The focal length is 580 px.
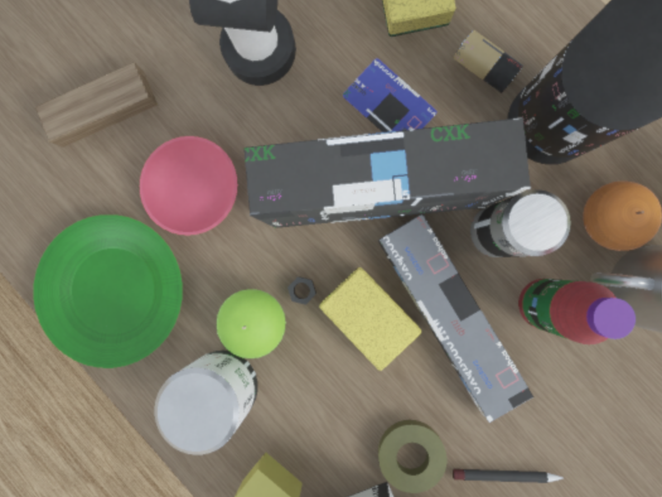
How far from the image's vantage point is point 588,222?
1.847ft

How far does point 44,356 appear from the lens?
97.4 cm

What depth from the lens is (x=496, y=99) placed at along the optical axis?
603mm

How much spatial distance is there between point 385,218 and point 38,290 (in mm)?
368

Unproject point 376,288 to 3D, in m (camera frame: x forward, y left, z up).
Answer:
(0.562, -0.043, -0.038)

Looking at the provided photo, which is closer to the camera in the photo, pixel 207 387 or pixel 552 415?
pixel 207 387

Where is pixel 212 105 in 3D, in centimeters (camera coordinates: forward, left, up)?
(61.3, 12.6, 15.2)

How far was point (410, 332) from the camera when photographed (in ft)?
1.84

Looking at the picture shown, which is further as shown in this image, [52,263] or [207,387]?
[52,263]

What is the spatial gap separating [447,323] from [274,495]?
23.0cm

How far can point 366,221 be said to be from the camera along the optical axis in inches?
23.81

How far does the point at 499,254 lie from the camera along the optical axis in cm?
54.0

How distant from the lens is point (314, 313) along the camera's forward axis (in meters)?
0.60

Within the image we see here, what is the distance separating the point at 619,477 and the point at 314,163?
0.44 metres

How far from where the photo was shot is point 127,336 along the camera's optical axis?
0.60 metres

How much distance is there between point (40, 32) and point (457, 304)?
528 mm

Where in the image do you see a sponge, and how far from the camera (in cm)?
(370,318), 56.2 cm
